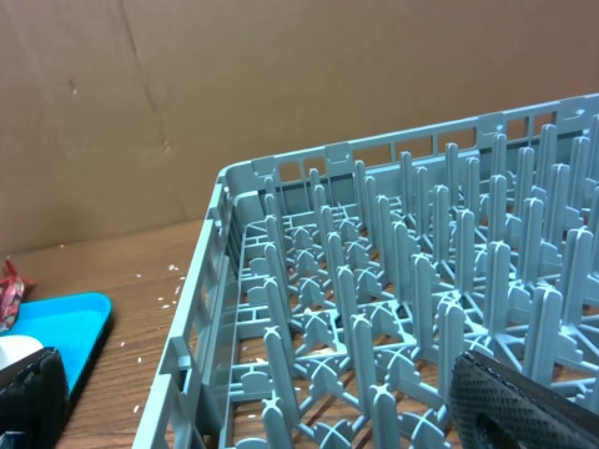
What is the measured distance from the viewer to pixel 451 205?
0.490 metres

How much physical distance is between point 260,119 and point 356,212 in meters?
0.189

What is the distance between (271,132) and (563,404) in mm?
541

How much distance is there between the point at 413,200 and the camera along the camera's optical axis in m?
0.508

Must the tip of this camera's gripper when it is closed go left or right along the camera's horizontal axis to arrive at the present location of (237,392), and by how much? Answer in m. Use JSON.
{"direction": "left", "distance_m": 0.036}

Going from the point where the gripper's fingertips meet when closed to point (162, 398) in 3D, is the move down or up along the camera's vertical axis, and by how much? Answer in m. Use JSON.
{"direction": "down", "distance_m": 0.051}

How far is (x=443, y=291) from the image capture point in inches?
15.10

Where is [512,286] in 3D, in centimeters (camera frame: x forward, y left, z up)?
(35.1, -17.3, -5.1)

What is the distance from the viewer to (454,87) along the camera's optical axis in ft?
1.896

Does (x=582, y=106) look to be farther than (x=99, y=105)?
No

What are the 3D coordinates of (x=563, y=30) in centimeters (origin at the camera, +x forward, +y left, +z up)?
(55.8, -34.0, 25.2)

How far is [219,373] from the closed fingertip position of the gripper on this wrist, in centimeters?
21.2

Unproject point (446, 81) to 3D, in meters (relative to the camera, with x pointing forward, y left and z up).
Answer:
(0.572, -0.198, 0.195)

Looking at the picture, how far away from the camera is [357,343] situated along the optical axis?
0.252 meters

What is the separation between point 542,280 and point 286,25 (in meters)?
0.408

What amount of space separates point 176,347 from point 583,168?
45.8 centimetres

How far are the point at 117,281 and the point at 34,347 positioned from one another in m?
0.188

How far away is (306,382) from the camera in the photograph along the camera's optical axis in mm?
315

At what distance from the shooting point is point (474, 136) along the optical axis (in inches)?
20.59

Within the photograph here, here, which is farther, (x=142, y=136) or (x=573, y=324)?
(x=142, y=136)

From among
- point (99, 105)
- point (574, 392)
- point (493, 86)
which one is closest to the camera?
point (574, 392)

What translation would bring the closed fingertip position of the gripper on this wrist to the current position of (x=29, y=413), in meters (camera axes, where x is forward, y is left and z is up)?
(-0.019, 0.044, -0.004)

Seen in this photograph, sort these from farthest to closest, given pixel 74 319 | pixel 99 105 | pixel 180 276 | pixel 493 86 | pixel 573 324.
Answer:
pixel 493 86, pixel 99 105, pixel 180 276, pixel 74 319, pixel 573 324

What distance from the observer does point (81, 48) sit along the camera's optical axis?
502 mm

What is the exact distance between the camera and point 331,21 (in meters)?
0.524

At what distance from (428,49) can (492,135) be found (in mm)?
143

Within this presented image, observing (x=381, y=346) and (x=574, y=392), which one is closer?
(x=574, y=392)
